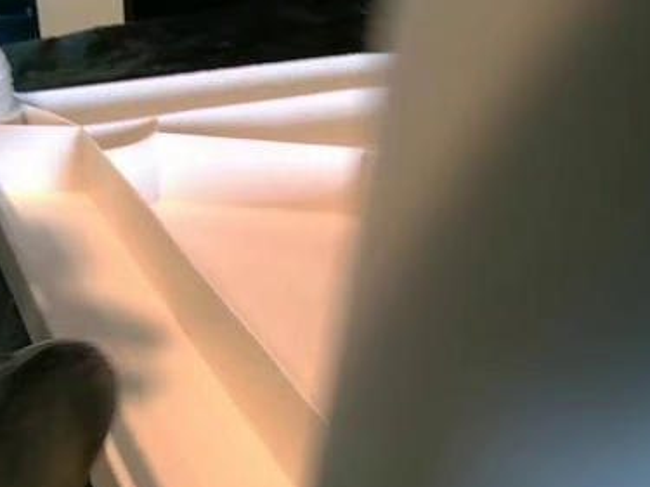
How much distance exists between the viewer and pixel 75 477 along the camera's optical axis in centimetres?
8.3

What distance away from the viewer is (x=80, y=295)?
248 mm

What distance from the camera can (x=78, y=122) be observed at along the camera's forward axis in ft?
1.206

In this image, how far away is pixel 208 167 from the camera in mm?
350

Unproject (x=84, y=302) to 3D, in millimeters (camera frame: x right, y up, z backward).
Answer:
(-87, -21, -245)

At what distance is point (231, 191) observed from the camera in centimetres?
35.1

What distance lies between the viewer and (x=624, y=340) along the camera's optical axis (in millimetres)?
107

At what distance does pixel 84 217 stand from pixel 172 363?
0.117m

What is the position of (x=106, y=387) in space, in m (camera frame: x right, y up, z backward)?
(-0.031, -0.021, -0.097)

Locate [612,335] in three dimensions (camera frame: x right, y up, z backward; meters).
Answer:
(0.043, -0.014, -0.109)

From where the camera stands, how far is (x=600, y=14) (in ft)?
0.412

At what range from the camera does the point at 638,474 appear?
0.103 meters

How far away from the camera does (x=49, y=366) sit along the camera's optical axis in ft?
0.281
